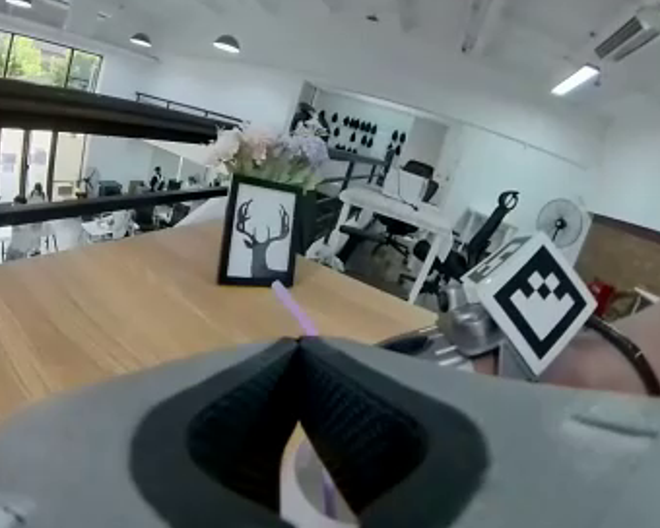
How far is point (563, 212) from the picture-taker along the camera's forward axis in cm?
444.5

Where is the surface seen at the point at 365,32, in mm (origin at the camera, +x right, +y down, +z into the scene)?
(775, -4209, 4343)

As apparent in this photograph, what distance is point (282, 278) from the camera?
1.913ft

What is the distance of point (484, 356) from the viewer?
176 mm

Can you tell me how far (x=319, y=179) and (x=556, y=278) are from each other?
0.505m

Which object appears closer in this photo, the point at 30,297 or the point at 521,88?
the point at 30,297

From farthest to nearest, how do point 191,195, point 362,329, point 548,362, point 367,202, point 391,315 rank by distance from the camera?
point 367,202
point 191,195
point 391,315
point 362,329
point 548,362

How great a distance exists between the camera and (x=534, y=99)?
163.37 inches

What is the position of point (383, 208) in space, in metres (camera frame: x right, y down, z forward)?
(0.397, -0.398, 2.126)

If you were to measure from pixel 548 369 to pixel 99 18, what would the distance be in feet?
25.685

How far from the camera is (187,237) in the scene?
624mm

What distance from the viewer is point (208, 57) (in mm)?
5090

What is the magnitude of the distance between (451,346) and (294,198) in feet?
1.486

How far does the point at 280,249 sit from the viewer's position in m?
0.575

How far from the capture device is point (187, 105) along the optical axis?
5578mm

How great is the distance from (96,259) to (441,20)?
5584 mm

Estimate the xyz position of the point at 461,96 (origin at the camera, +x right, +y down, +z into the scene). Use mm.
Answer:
(2394, -2836, 4432)

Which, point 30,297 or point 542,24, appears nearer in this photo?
point 30,297

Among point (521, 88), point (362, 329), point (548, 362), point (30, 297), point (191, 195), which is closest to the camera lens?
point (548, 362)

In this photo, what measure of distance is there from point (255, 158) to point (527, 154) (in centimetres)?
565.0

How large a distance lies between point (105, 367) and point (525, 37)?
5487 millimetres

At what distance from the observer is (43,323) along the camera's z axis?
27.6 cm

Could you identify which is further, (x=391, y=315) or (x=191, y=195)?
(x=191, y=195)
